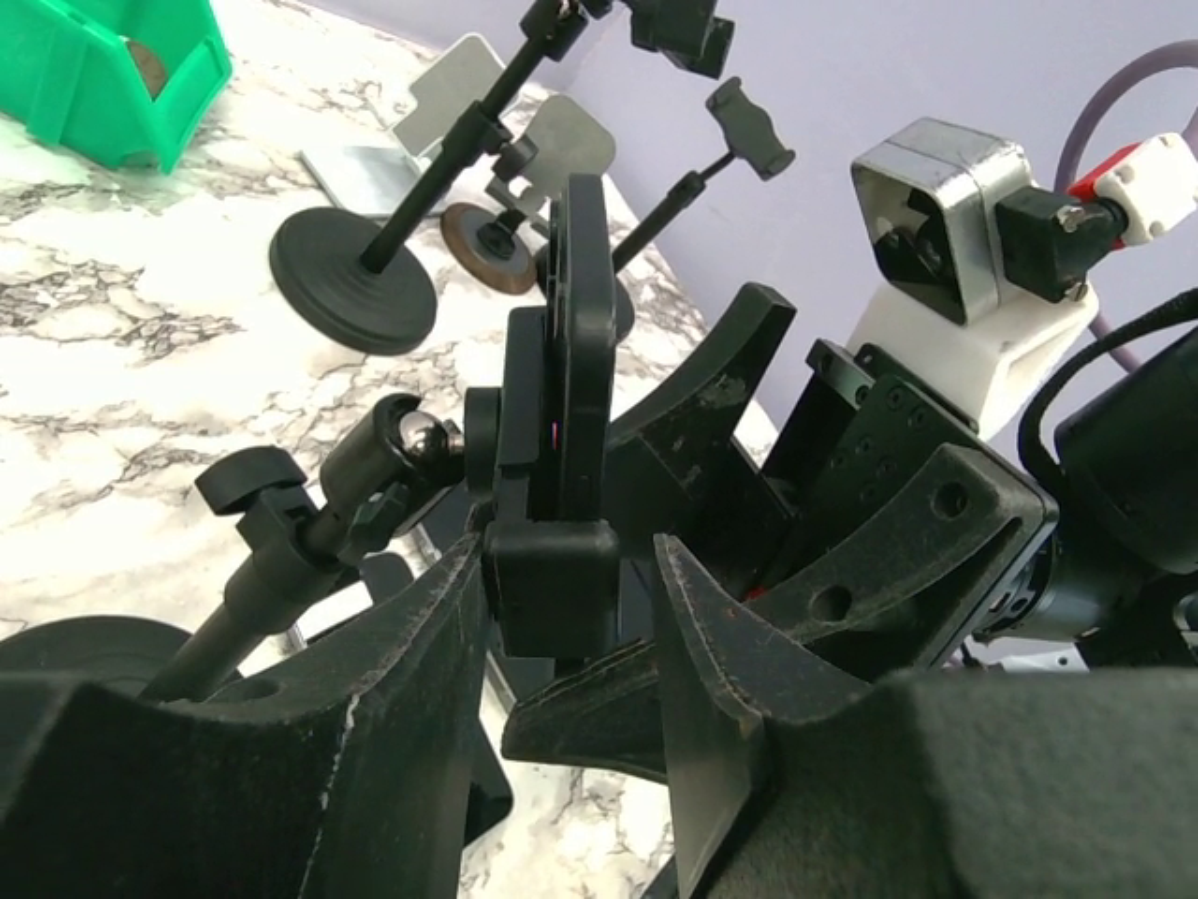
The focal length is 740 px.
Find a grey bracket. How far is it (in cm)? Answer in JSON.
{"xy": [564, 141], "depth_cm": 56.3}
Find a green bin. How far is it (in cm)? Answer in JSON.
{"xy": [72, 83], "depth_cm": 35.6}
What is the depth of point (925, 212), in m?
0.173
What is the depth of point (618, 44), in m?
0.882
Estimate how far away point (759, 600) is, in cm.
17.0
